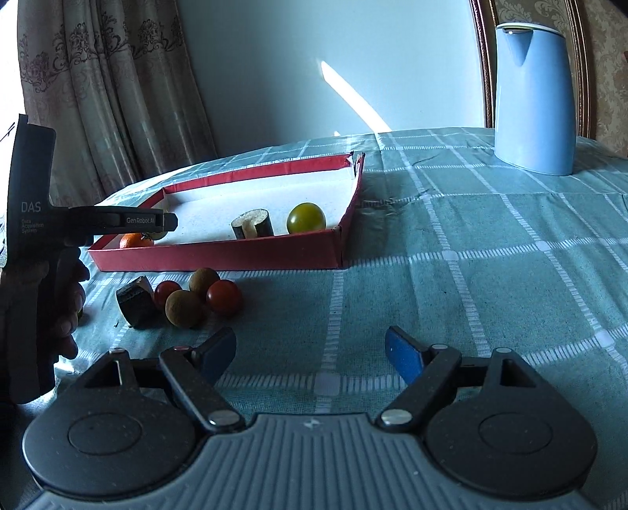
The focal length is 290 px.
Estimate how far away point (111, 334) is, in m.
0.210
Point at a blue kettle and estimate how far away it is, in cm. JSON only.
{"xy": [535, 108], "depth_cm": 27.9}
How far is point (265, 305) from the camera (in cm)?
20.8
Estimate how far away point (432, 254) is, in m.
0.217
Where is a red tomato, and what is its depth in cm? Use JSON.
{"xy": [225, 300], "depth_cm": 19.8}
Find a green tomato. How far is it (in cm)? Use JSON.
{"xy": [306, 216], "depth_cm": 24.9}
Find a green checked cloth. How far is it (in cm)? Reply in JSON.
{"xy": [471, 252], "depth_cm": 21.0}
